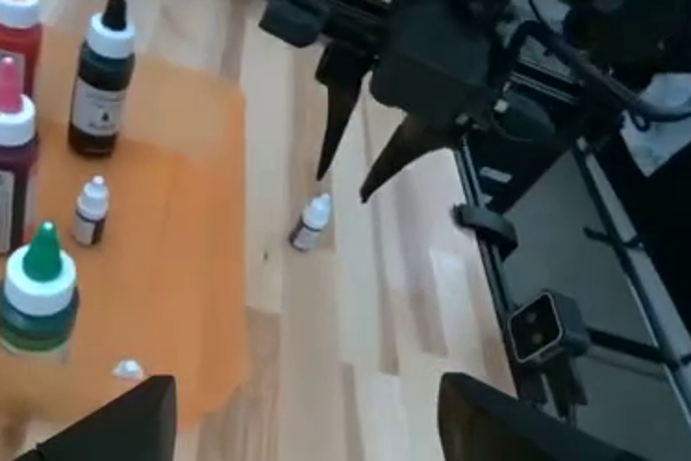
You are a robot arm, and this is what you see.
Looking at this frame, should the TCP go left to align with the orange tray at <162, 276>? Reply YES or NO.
YES
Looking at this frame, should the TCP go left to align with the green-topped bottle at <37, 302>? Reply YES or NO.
YES
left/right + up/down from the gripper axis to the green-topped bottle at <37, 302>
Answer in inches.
3.9 to the left; 1.1 down
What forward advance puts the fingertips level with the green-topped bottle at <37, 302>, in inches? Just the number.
5.0
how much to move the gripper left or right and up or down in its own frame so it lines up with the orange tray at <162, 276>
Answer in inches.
2.9 to the left; 2.5 down
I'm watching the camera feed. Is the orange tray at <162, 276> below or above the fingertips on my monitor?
above
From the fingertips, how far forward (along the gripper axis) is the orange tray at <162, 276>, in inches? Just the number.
10.8
